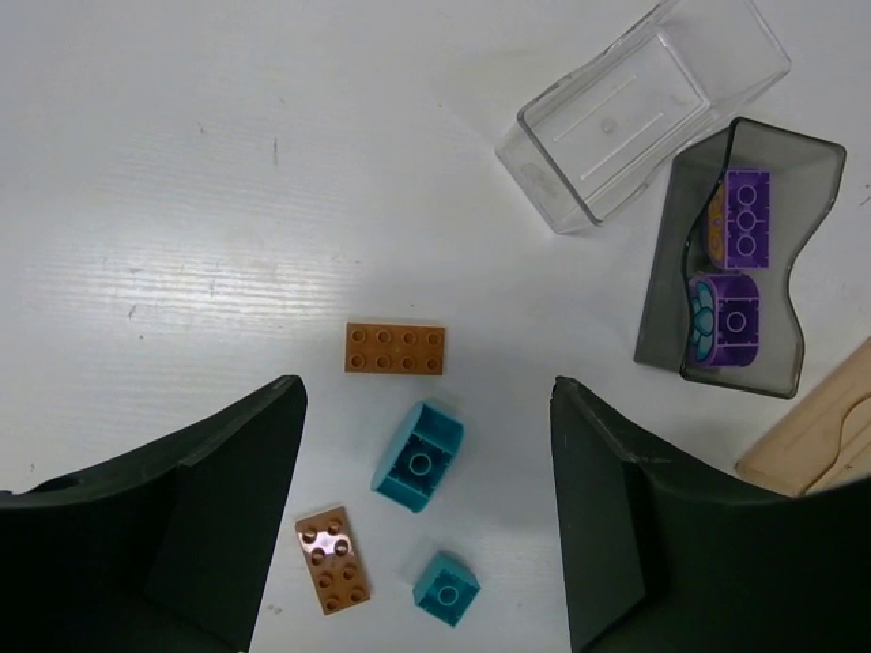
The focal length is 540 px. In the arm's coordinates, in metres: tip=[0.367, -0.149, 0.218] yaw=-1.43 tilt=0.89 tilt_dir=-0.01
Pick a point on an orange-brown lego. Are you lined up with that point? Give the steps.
Orange-brown lego: pixel (376, 347)
Spot straight below the gripper: (372, 356)
Error right in the image ≈ 0.003 m
Error up in the image ≈ 0.005 m
Image right, in the arm's axes = (cos(yaw), sin(yaw)) = (cos(-1.43), sin(-1.43)) = (0.140, -0.990)
Image up, in the arm's axes = (-sin(yaw), cos(yaw)) = (0.990, 0.140)
Move = error right × image right + error up × image up = 0.003 × (0.140, -0.990) + 0.005 × (0.990, 0.140) = (0.005, -0.002) m
New position = tip + move = (0.367, -0.149) + (0.005, -0.002) = (0.372, -0.151) m
Length of the move = √(0.005² + (-0.002)²) = 0.005 m
Lined up (within 0.02 m)? 0.005 < 0.02, so yes
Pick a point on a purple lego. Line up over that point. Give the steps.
Purple lego: pixel (724, 340)
Spot straight below the gripper: (372, 356)
Error right in the image ≈ 0.223 m
Error up in the image ≈ 0.010 m
Image right, in the arm's axes = (cos(yaw), sin(yaw)) = (cos(-1.43), sin(-1.43)) = (0.140, -0.990)
Image up, in the arm's axes = (-sin(yaw), cos(yaw)) = (0.990, 0.140)
Move = error right × image right + error up × image up = 0.223 × (0.140, -0.990) + 0.010 × (0.990, 0.140) = (0.041, -0.219) m
New position = tip + move = (0.367, -0.149) + (0.041, -0.219) = (0.408, -0.368) m
Length of the move = √(0.041² + (-0.219)²) = 0.223 m
Lined up before the move (within 0.02 m)? 0.223 ≥ 0.02, so no
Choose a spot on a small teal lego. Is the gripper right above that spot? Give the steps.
Small teal lego: pixel (425, 445)
Spot straight below the gripper: (372, 356)
Error right in the image ≈ 0.030 m
Error up in the image ≈ -0.053 m
Image right, in the arm's axes = (cos(yaw), sin(yaw)) = (cos(-1.43), sin(-1.43)) = (0.140, -0.990)
Image up, in the arm's axes = (-sin(yaw), cos(yaw)) = (0.990, 0.140)
Move = error right × image right + error up × image up = 0.030 × (0.140, -0.990) + (-0.053) × (0.990, 0.140) = (-0.048, -0.037) m
New position = tip + move = (0.367, -0.149) + (-0.048, -0.037) = (0.319, -0.186) m
Length of the move = √((-0.048)² + (-0.037)²) = 0.061 m
Lined up (within 0.02 m)? 0.061 ≥ 0.02, so no
